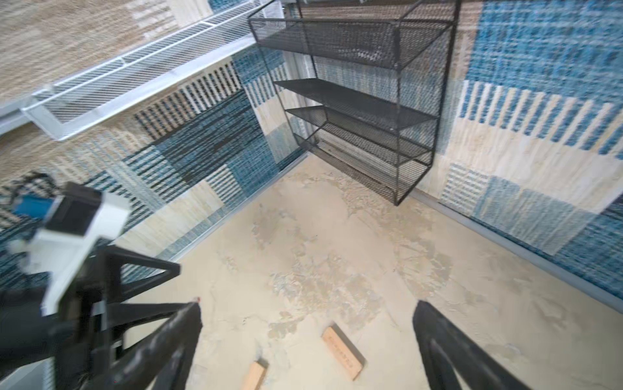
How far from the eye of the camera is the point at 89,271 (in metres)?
0.211

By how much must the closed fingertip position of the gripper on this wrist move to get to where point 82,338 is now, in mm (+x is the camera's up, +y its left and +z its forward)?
(-62, 183, 85)

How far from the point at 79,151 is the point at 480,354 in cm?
62.8

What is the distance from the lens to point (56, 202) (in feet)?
0.546

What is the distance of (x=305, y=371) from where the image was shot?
14.48 inches

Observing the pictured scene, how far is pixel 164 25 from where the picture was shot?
0.422 meters

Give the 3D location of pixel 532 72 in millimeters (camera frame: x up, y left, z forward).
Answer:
(142, -286, 280)

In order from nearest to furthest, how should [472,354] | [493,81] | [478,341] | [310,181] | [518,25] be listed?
[472,354] → [518,25] → [493,81] → [478,341] → [310,181]

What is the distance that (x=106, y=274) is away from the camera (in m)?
0.233

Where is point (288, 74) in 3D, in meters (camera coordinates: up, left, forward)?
(0.318, 0.055, 0.637)

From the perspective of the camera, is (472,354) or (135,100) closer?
(472,354)

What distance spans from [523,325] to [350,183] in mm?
400

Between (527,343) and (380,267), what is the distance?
0.224m

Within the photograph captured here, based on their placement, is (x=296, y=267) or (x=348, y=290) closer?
(x=348, y=290)

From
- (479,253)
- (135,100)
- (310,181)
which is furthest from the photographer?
(310,181)

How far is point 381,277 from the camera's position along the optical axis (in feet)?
1.408

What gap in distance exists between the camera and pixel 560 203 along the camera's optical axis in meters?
0.337

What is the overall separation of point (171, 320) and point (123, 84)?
0.486 m

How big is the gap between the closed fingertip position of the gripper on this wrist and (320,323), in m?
0.360

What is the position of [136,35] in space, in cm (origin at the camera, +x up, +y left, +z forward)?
(27.1, 31.7, 40.6)

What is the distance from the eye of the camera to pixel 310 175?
0.660 m

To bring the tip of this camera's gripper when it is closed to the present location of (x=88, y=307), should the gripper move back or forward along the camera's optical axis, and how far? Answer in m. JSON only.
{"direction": "forward", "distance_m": 0.101}

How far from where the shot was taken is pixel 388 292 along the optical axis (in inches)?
16.14

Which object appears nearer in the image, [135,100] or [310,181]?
[135,100]

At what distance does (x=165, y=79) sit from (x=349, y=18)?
357 millimetres

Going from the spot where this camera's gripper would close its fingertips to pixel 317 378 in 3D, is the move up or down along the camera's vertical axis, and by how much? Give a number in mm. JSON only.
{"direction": "down", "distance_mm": 234}

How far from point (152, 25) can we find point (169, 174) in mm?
292
